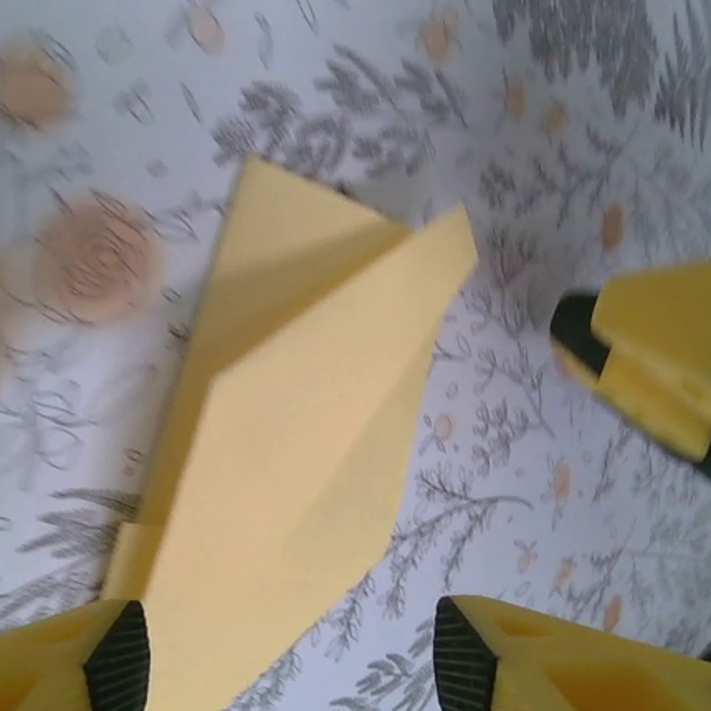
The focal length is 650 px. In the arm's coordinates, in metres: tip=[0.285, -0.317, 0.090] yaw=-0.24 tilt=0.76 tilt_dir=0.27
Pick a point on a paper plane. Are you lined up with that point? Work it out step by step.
Paper plane: pixel (290, 472)
Going straight down, the gripper lands at: (86, 512)
Offset right in the picture ≈ 0.047 m
Offset up in the picture ≈ 0.005 m
Picture right, in the arm's axes = (cos(yaw), sin(yaw)) = (cos(-0.24), sin(-0.24)) = (0.971, -0.238)
Picture up, in the arm's axes = (-sin(yaw), cos(yaw)) = (0.238, 0.971)
Move = offset right × picture right + offset up × picture up = 0.047 × (0.971, -0.238) + 0.005 × (0.238, 0.971) = (0.047, -0.006) m
Target = tip + move = (0.285, -0.317) + (0.047, -0.006) = (0.332, -0.323) m
Distance to move = √(0.047² + (-0.006)²) = 0.047 m
Lined up (within 0.02 m)? 0.047 ≥ 0.02, so no
